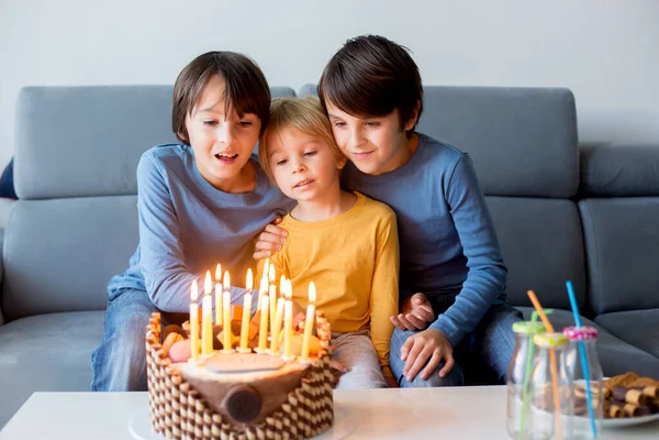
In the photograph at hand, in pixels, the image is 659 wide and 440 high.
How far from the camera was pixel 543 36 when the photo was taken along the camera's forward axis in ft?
9.24

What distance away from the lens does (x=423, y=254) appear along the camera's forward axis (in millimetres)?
1953

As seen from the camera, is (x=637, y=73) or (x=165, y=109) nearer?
(x=165, y=109)

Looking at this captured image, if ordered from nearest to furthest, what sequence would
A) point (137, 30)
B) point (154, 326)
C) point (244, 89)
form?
point (154, 326), point (244, 89), point (137, 30)

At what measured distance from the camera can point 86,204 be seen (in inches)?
92.4

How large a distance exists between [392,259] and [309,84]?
0.93 meters

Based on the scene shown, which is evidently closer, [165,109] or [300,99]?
[300,99]

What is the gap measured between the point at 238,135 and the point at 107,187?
701 mm

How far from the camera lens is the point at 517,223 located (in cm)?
243

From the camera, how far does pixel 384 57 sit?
70.6 inches

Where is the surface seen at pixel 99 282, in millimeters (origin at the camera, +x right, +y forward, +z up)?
(-641, 2297, -173)

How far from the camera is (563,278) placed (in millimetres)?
2426

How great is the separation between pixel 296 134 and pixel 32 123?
0.95 m

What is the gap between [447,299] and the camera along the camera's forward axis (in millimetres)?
1945

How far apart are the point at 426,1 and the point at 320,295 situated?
132 centimetres

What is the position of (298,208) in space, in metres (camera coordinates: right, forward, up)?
(-0.07, 1.96, 0.03)

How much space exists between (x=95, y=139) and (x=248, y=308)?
1.31 meters

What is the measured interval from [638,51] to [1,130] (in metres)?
2.18

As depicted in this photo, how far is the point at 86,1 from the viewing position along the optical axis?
265 centimetres

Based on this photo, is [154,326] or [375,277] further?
[375,277]

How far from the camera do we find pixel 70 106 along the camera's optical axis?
2377mm

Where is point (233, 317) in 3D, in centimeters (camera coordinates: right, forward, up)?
(-18, 155, -18)

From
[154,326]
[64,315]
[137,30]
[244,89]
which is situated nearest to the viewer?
[154,326]
